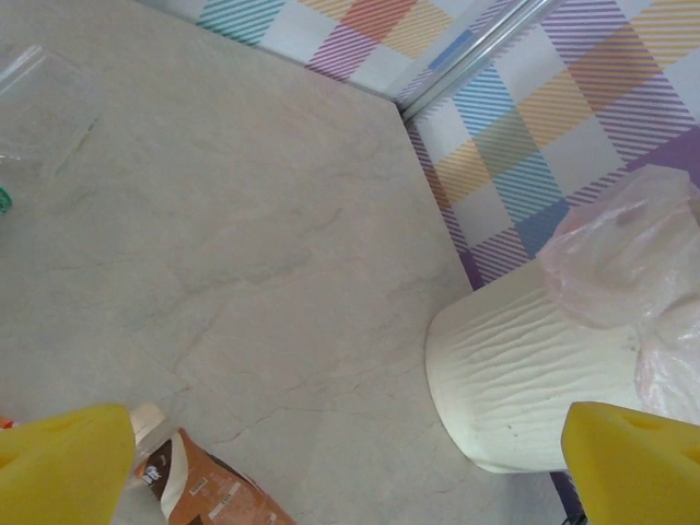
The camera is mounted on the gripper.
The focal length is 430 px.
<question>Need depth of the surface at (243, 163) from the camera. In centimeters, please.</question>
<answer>approximately 46.7 centimeters</answer>
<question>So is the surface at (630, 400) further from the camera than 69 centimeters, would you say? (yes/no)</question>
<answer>no</answer>
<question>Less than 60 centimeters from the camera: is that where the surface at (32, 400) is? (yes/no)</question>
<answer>yes</answer>
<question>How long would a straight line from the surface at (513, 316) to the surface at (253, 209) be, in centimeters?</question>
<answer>approximately 29.0 centimeters</answer>
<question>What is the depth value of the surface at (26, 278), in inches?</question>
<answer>approximately 11.3 inches</answer>
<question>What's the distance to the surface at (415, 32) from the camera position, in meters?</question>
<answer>approximately 0.660 meters</answer>
